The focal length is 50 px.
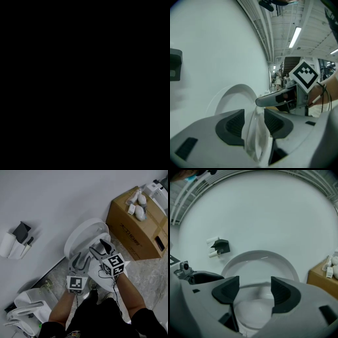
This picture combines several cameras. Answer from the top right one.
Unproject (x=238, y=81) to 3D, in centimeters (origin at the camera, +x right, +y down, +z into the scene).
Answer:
(-15.7, -2.8, 47.2)

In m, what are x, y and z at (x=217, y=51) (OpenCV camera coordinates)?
(-0.251, -0.223, 0.256)

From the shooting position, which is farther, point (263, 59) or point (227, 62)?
point (263, 59)

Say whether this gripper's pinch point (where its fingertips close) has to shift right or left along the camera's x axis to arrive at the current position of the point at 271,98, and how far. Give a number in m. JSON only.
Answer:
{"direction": "right", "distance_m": 0.038}

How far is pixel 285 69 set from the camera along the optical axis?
378.6cm

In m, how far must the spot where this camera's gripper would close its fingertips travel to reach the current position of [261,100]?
0.03

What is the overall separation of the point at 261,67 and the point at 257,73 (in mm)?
659

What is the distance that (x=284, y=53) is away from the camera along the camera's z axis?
8.604 ft

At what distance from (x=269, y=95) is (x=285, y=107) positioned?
92 millimetres

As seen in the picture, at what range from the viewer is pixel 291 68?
352.4cm

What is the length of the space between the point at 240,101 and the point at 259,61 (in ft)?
4.28

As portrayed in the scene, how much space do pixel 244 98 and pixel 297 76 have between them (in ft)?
0.79

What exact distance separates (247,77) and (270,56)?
279.3cm

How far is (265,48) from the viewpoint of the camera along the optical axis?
1.91 metres

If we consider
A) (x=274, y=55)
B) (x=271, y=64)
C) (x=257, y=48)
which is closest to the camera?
(x=257, y=48)

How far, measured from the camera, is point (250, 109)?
11.19 inches

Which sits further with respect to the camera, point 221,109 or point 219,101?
point 221,109

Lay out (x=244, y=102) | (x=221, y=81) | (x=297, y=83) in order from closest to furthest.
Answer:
1. (x=297, y=83)
2. (x=244, y=102)
3. (x=221, y=81)

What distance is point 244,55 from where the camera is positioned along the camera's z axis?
60.1 centimetres

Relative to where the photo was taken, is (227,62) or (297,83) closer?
(297,83)

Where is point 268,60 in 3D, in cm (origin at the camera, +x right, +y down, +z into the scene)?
(106.9, -169.3, 334.2)

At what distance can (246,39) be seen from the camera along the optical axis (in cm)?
62.7

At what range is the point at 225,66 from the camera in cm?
33.4

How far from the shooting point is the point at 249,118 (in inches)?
9.88

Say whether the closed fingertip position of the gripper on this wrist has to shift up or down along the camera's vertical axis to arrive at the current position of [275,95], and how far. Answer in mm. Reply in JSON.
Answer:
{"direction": "up", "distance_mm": 25}

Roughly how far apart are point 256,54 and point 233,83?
3.203ft

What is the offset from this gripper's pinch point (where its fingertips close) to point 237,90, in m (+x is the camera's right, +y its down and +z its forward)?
(-0.077, -0.026, 0.088)
